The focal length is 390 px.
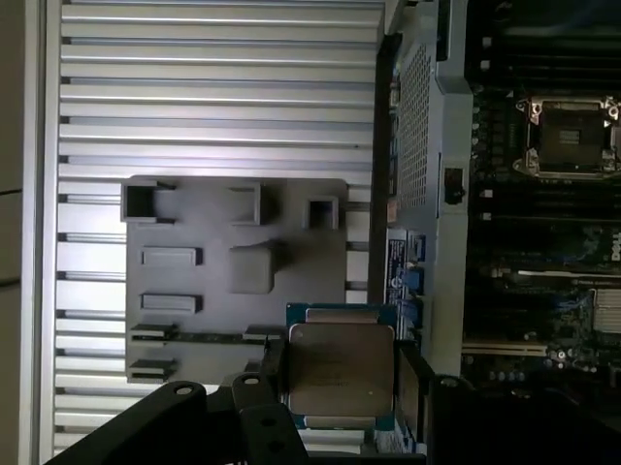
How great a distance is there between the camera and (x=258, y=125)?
381mm

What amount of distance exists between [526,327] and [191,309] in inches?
12.56

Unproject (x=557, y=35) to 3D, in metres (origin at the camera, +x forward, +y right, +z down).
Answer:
(0.348, 0.226, -0.186)

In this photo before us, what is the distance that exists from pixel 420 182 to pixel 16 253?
4.869 feet

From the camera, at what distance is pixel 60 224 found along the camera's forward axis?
389 millimetres

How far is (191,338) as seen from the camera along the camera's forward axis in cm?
37.1

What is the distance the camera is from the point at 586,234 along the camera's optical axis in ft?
1.169

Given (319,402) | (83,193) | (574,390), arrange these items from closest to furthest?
1. (319,402)
2. (574,390)
3. (83,193)

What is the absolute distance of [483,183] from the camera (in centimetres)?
35.5

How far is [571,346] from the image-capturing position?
35.9cm

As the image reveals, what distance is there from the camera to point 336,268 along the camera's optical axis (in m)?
0.379

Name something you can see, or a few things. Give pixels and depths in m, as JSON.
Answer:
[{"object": "socket", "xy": [569, 136], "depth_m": 0.352}]

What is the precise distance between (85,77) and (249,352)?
0.323 metres

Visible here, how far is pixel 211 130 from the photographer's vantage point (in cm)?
38.2

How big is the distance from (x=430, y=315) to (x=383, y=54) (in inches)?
10.03

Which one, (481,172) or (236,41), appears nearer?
(481,172)

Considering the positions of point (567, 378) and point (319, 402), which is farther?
point (567, 378)

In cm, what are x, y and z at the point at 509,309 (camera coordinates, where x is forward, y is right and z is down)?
(35.8, 18.7, 6.8)
